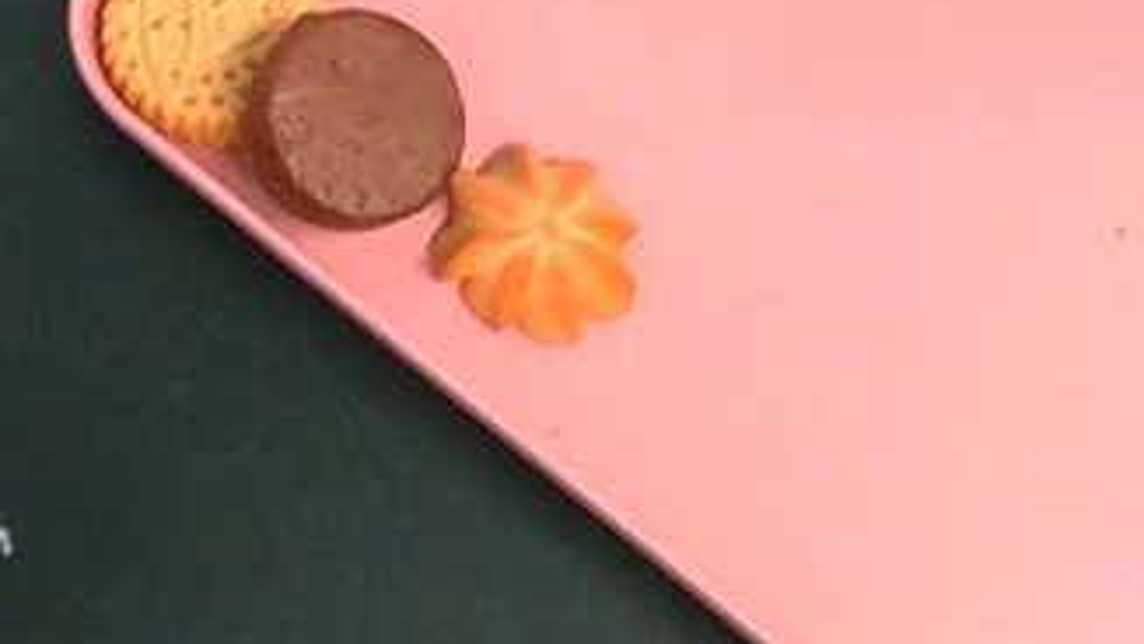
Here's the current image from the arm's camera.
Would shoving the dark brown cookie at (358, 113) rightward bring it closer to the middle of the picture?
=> yes
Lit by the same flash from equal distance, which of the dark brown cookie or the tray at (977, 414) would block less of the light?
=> the dark brown cookie
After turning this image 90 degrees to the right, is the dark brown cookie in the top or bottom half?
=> top
